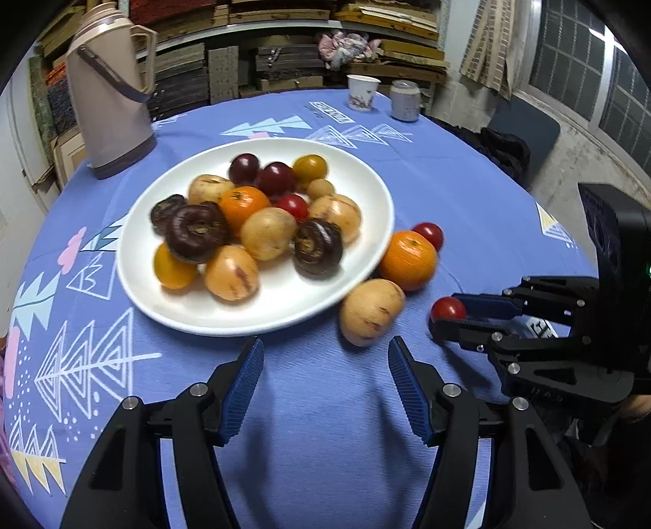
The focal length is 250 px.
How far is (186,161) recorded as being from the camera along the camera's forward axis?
244mm

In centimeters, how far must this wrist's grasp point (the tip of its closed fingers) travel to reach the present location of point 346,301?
3.1

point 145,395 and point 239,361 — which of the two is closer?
point 239,361

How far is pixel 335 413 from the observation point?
138 millimetres

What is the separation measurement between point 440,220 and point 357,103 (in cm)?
39.7

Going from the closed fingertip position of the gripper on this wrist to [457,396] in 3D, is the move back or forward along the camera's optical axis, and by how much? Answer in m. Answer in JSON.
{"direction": "back", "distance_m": 0.061}

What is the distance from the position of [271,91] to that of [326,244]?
1385mm

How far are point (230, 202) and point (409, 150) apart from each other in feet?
1.03

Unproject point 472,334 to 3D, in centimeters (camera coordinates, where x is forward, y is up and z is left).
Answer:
(13.7, -3.7, -9.3)

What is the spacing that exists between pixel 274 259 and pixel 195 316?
0.08 meters

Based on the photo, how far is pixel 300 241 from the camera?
17.8 centimetres

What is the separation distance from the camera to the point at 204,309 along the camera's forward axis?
0.544ft

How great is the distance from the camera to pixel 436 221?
9.89 inches

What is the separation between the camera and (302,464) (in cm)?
11.7

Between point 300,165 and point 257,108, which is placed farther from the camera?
point 257,108

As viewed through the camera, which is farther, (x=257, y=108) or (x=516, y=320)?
(x=257, y=108)

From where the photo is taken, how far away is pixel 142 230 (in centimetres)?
19.4

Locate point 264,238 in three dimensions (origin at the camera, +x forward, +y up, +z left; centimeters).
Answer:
(16.2, 2.6, 4.1)

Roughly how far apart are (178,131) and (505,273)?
2.031 ft

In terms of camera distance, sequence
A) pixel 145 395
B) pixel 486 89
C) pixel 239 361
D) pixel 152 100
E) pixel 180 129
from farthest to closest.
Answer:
pixel 486 89, pixel 152 100, pixel 180 129, pixel 145 395, pixel 239 361

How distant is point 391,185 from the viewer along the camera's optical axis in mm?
287

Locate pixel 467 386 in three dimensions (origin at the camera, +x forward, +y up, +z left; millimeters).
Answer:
(147, -78, -101)

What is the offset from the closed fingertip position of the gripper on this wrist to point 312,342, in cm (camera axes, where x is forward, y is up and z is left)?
(3.6, -0.9, 0.9)

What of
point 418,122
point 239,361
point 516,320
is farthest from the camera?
point 418,122

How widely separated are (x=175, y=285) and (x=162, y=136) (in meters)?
0.47

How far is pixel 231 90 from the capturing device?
1.02 meters

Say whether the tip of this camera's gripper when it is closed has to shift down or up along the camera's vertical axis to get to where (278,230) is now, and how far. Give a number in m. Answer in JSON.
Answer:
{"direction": "up", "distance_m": 0.066}
